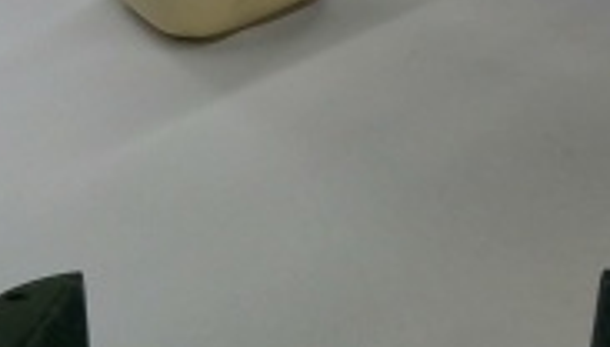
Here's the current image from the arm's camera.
Of the two, the spot at (251,98) and the spot at (508,258), the farther is the spot at (251,98).
The image puts the spot at (451,191) at a depth of 22.9 cm.
The range from the camera to the spot at (381,148) is 24.7 cm.
The distance from the camera to the spot at (278,261) is 20.9 cm.
As far as I can tell, the spot at (491,241) is 21.2 cm from the camera.
The distance separating the spot at (278,261) and the spot at (491,241) is roughly 6.2 cm.
Between the spot at (381,148) and the spot at (508,258), the distance is 6.1 cm.
In camera coordinates, the spot at (501,328) has a depth of 18.7 cm.
